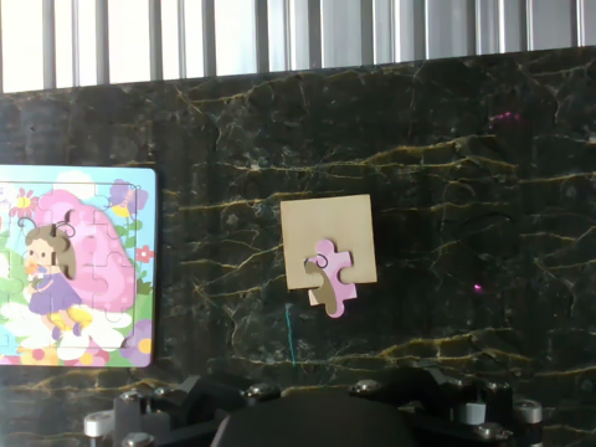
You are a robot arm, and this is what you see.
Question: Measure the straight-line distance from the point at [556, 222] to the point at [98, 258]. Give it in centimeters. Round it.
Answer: 35

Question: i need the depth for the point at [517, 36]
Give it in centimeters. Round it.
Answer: 42

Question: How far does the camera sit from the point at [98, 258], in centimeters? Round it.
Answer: 43

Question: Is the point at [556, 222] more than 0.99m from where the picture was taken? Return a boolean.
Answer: False

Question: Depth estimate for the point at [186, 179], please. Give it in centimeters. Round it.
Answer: 43

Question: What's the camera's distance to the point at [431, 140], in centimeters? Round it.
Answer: 42

